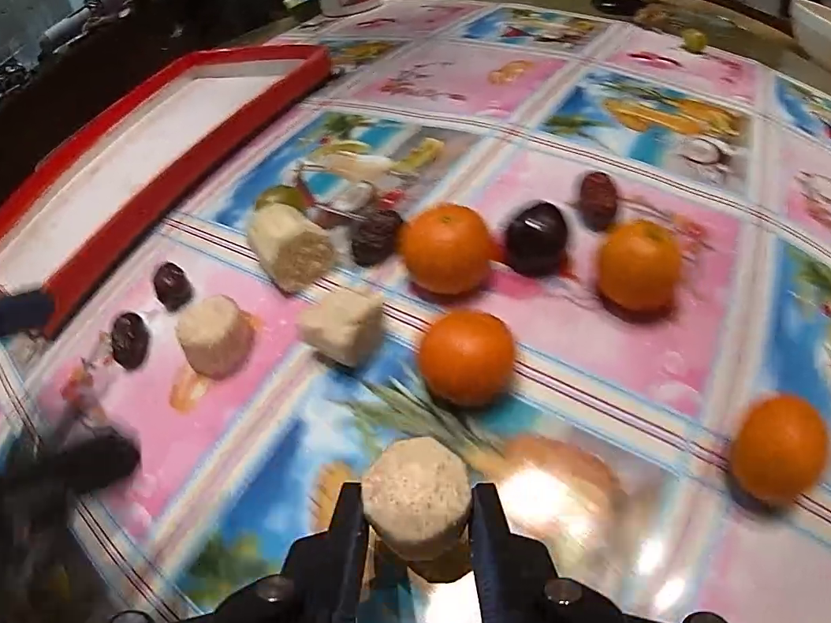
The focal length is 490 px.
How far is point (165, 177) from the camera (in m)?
0.247
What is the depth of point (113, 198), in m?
0.293
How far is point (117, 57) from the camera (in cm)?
95.1
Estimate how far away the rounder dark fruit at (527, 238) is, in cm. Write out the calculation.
Physical span ≈ 2.5 cm
Edges: (504, 238), (568, 238)
Span in the image = 568 − 504 = 64 px
Depth = focal length × physical span ÷ span in the image = 490 × 2.5 ÷ 64 = 19.1 cm
